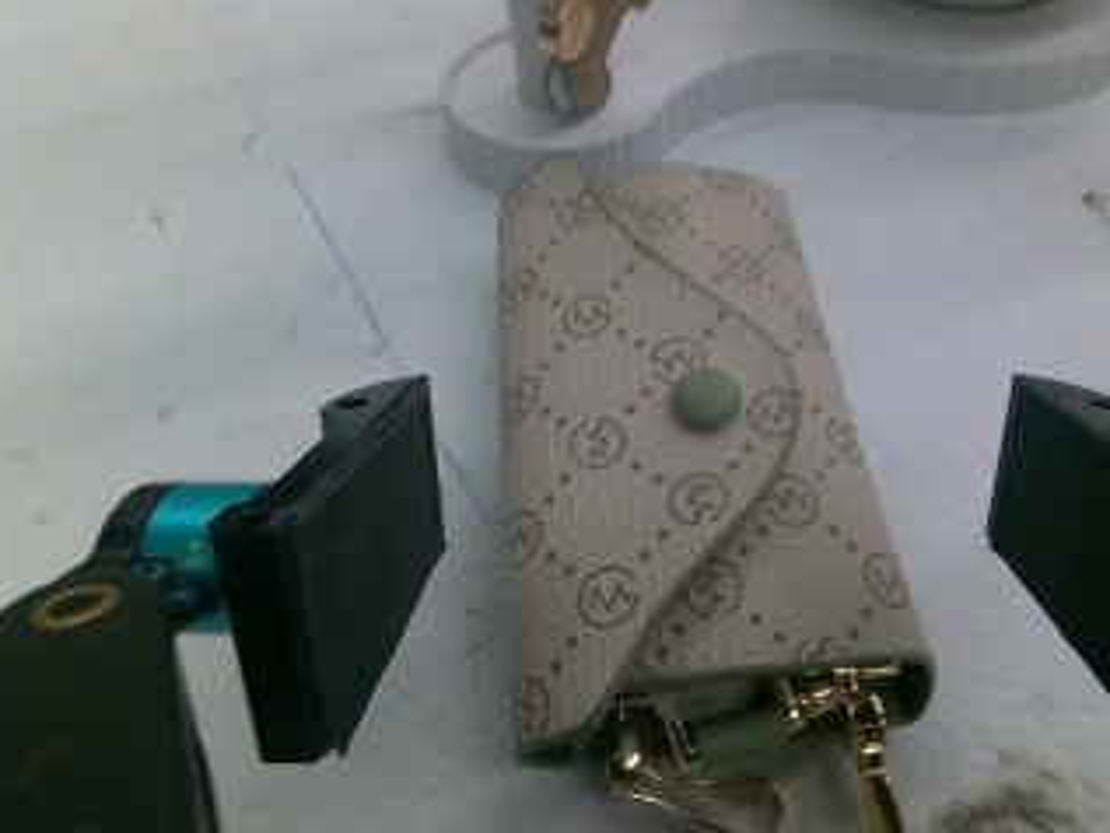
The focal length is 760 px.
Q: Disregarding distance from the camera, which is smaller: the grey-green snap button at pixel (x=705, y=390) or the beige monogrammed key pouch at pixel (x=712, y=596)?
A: The grey-green snap button
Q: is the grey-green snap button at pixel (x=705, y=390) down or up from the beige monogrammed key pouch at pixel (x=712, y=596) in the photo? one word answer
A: Up
